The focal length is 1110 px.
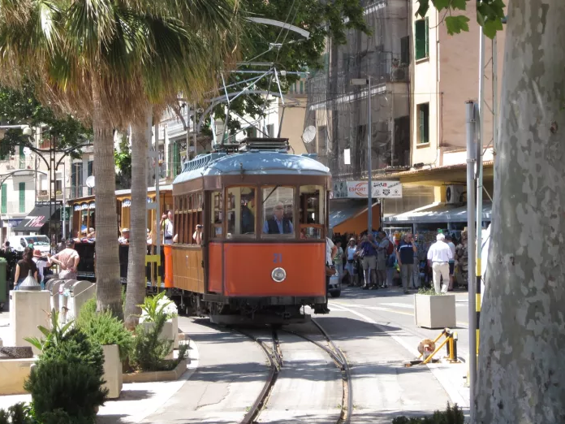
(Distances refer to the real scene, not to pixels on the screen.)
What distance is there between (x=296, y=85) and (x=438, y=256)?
1098 inches

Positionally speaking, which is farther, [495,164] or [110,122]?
[110,122]

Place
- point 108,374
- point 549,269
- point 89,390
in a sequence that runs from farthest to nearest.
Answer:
point 108,374 → point 89,390 → point 549,269

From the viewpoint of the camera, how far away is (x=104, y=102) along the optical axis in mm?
13686

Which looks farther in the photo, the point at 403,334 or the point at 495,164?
the point at 403,334

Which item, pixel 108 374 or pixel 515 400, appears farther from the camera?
pixel 108 374

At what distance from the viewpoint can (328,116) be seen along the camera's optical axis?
157 ft

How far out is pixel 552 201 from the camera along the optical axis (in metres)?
7.10

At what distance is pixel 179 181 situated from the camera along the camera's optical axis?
23.6m

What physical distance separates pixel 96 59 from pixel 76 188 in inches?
2514

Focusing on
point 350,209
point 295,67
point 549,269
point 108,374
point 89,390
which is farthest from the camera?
point 350,209

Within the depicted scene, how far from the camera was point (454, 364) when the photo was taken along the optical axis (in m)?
16.1

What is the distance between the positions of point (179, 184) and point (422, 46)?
760 inches

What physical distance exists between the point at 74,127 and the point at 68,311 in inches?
1217

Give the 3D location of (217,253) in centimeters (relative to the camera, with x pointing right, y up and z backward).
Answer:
(-120, -78, -2063)

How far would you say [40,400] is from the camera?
10.0 metres

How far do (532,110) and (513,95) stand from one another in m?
0.18

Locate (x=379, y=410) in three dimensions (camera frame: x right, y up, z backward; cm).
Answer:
(108, -220, -1233)

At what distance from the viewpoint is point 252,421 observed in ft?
38.4

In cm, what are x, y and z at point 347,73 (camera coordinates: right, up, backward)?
(269, 577, -4608)

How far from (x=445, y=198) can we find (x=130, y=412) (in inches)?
1081

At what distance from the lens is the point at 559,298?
23.3ft

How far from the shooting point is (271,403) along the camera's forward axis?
13036mm
